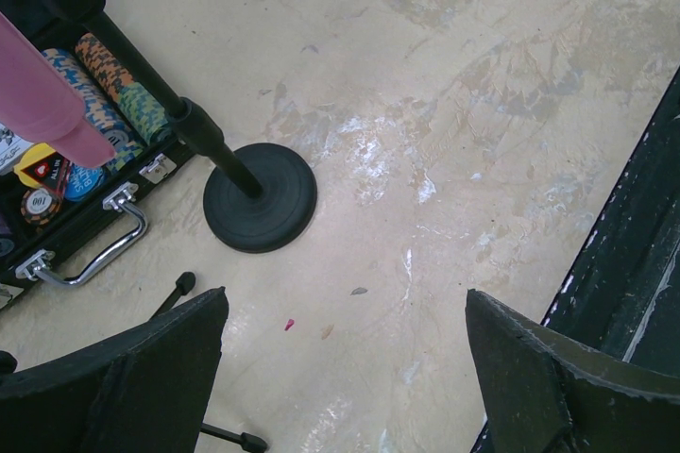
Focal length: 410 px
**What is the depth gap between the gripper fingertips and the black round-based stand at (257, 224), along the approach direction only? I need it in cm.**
16.9 cm

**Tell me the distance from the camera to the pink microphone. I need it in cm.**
15.9 cm

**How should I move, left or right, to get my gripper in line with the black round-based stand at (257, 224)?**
left

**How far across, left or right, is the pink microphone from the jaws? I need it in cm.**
left 13.1 cm

